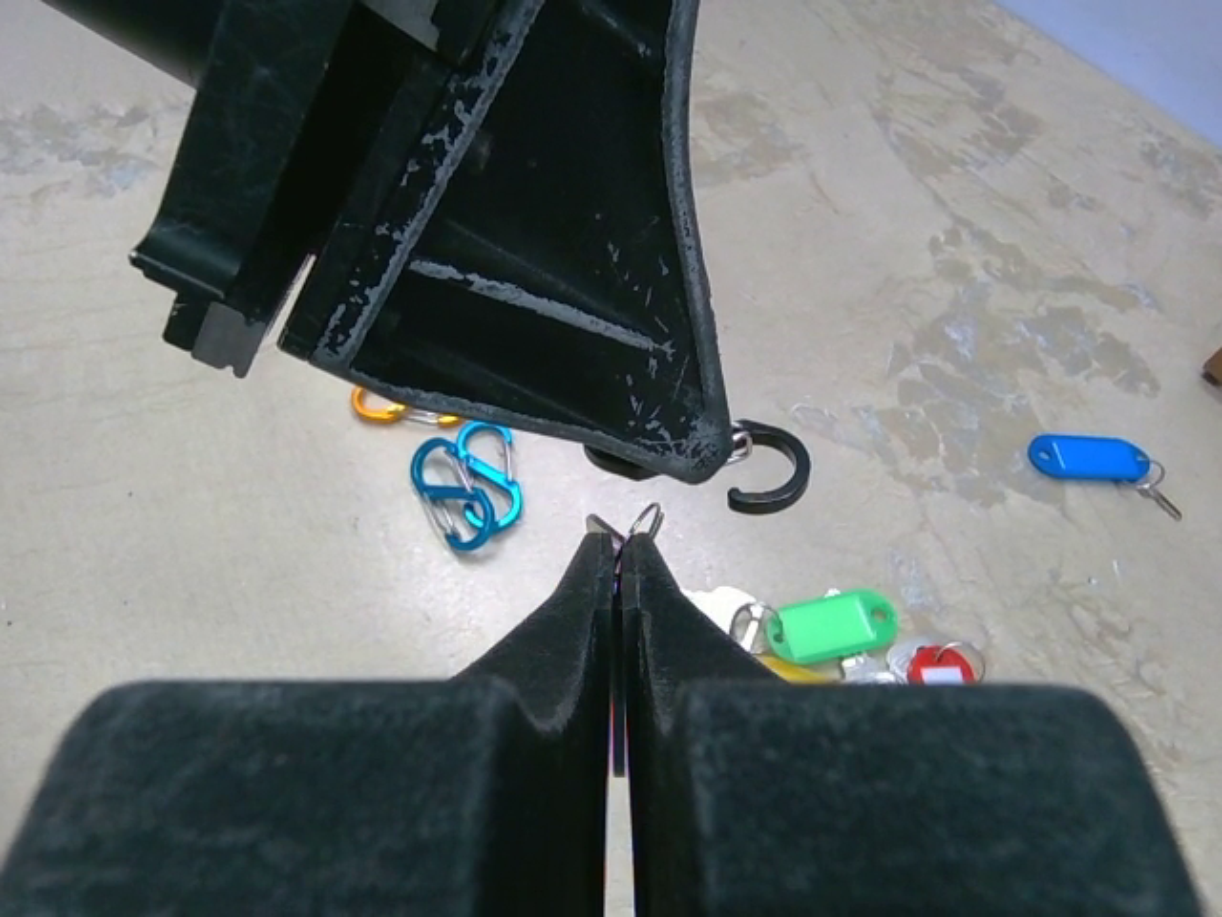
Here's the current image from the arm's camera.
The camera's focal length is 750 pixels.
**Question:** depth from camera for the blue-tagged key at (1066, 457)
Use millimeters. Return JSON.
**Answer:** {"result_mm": 308}

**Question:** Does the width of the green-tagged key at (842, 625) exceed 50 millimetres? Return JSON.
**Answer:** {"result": false}

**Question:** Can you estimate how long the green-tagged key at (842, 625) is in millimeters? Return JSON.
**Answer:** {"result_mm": 48}

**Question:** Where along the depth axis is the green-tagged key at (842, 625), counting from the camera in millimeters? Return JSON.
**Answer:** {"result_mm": 268}

